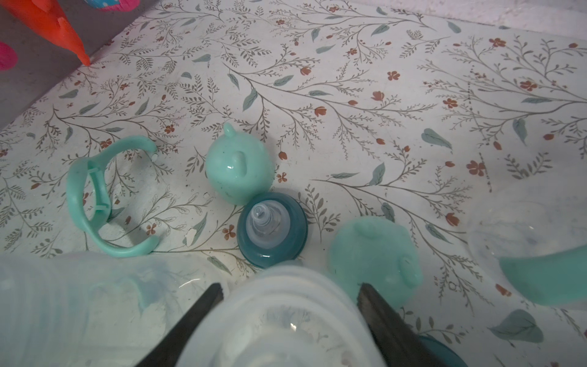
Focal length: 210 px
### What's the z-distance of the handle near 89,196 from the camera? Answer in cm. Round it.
Approx. 25 centimeters.

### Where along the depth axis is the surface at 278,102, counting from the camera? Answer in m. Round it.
Approx. 0.27 meters.

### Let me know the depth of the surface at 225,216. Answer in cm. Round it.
Approx. 22 centimeters.

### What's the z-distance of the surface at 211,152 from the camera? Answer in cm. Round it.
Approx. 19 centimeters.

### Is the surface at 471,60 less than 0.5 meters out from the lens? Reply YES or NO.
YES.

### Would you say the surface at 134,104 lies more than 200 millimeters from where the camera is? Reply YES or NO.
YES.

